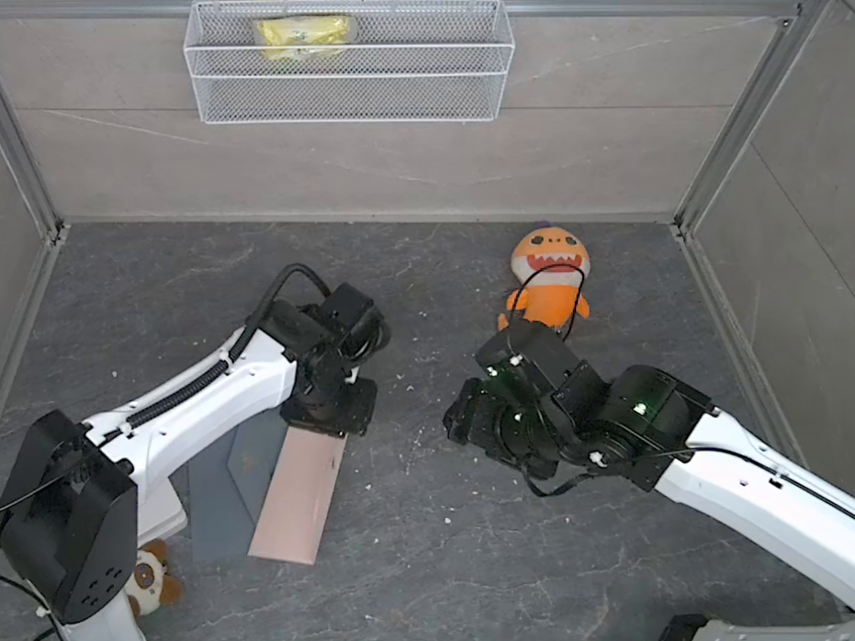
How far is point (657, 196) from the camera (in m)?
1.241
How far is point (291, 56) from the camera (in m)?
0.905
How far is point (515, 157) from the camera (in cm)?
116.2
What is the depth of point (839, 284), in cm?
92.4
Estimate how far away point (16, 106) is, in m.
1.092
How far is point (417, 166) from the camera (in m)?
1.187
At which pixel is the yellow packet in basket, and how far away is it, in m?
(307, 39), 0.853 m
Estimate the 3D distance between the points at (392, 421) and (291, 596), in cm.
27.6
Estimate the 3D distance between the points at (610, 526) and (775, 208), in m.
0.558
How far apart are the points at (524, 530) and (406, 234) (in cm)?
54.4
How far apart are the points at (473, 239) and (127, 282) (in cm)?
61.5
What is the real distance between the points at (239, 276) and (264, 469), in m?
0.365
